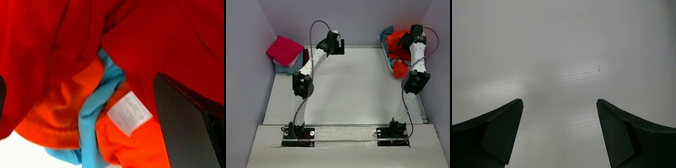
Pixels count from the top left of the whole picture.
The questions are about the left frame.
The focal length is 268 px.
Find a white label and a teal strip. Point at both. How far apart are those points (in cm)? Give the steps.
White label: pixel (129, 113), depth: about 21.3 cm
Teal strip: pixel (94, 118), depth: about 22.4 cm
Offset across the image: about 2.9 cm
Depth offset = 22.4 - 21.3 = 1.1 cm
Straight-line distance = sqrt(offset across the image^2 + depth offset^2) = sqrt(2.9^2 + 1.1^2) = 3.1 cm
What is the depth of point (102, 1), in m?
0.181
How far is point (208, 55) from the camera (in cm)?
17.5
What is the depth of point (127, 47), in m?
0.188
